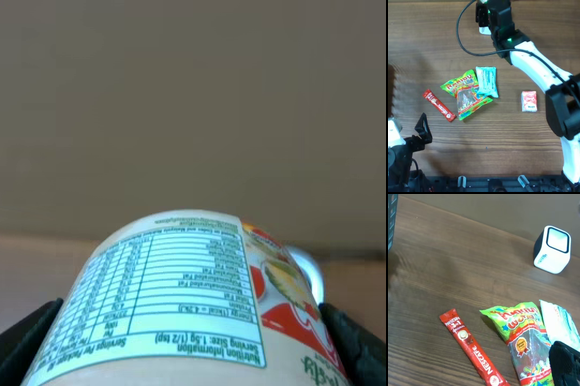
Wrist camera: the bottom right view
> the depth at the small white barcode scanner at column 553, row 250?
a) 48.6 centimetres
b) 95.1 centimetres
a
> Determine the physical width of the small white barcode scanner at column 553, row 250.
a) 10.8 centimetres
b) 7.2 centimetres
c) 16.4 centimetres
a
